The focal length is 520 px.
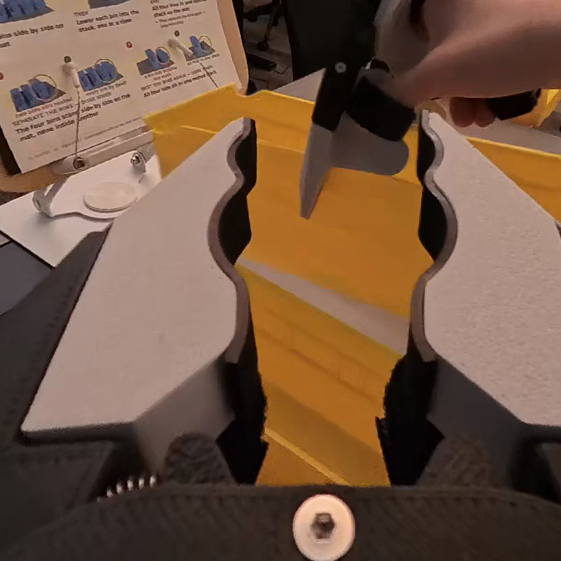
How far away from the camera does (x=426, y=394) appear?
0.077 m

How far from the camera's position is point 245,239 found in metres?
0.113

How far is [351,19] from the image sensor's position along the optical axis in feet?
0.839

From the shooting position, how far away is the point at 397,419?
381 mm

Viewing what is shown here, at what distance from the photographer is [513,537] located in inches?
2.12

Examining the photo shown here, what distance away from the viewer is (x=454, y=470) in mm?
62

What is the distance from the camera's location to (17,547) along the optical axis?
0.060m
